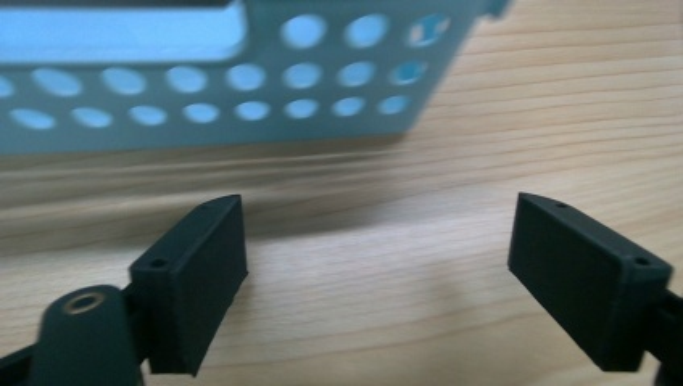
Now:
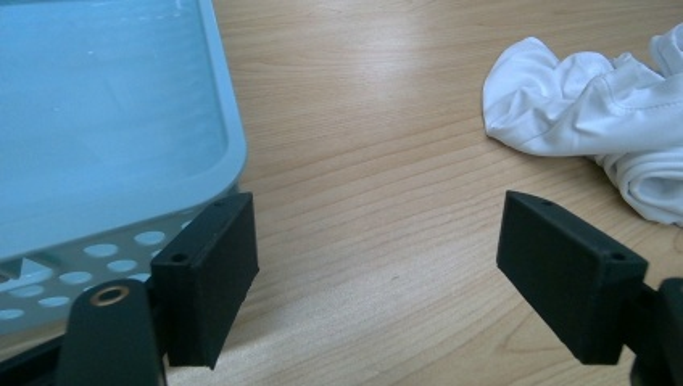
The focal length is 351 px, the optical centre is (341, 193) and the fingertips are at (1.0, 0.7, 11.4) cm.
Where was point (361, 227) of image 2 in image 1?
[543, 120]
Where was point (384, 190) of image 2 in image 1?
[566, 85]
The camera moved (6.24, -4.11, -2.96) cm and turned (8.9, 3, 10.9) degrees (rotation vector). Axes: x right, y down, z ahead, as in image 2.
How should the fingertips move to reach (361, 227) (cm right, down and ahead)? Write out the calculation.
Match in image 1: (543, 120)
Lens distortion: small
With the camera's turn undone = (543, 120) rotated by (-8.9, -3, -10.9) degrees = (503, 143)
Disparity in x = 503 - 361 = 142 px
Pixels from centre = 503 - 341 = 162 px
Depth = (focal length × move right - pixels from centre × move ahead) / disparity = (351 × 6.24 - 162 × (-2.96)) / 142 = (2190.24 - (-479.52)) / 142 = 2669.76 / 142 = 18.8 cm
Right of the camera = (x - centre x) × depth / focal length = (361 - 341) × 18.8 / 351 = 1.1 cm
Down from the camera = (y - centre y) × depth / focal length = (227 - 193) × 18.8 / 351 = 1.8 cm
Offset = (right, down, depth) - fingertips = (1.1, 1.8, 18.8) - (1.0, 0.7, 11.4) = (0.1, 1.1, 7.4) cm
Between the fingers? no
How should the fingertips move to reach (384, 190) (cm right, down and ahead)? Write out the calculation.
Match in image 1: (566, 85)
Lens distortion: small
With the camera's turn undone = (566, 85) rotated by (-8.9, -3, -10.9) degrees = (515, 109)
Disparity in x = 515 - 384 = 131 px
Pixels from centre = 515 - 341 = 174 px
Depth = (focal length × move right - pixels from centre × move ahead) / disparity = (351 × 6.24 - 174 × (-2.96)) / 131 = (2190.24 - (-515.04)) / 131 = 2705.28 / 131 = 20.7 cm
Right of the camera = (x - centre x) × depth / focal length = (384 - 341) × 20.7 / 351 = 2.5 cm
Down from the camera = (y - centre y) × depth / focal length = (190 - 193) × 20.7 / 351 = -0.2 cm
Offset = (right, down, depth) - fingertips = (2.5, -0.2, 20.7) - (1.0, 0.7, 11.4) = (1.5, -0.9, 9.3) cm
Between the fingers? no
